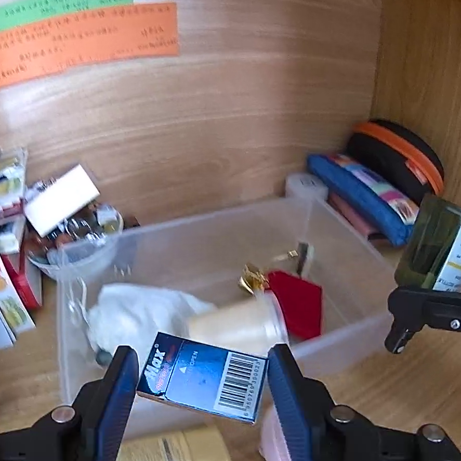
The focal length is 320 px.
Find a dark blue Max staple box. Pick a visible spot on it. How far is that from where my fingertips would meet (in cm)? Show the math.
Where the fingertips would meet: pixel (203, 356), depth ≈ 13.1 cm
Dark blue Max staple box: pixel (199, 376), depth ≈ 11.5 cm
Forward = object depth − fingertip depth = 11.5 − 13.1 = -1.6 cm
Right of the fingertips ≈ -0.1 cm
Down from the fingertips ≈ 0.4 cm
Total distance = √(forward² + right² + down²) = √((-1.6)² + (-0.1)² + 0.4²) = 1.7 cm
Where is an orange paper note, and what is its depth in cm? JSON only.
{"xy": [52, 45], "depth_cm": 22.7}
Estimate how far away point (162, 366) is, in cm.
11.7
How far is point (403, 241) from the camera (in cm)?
31.8
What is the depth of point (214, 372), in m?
0.116
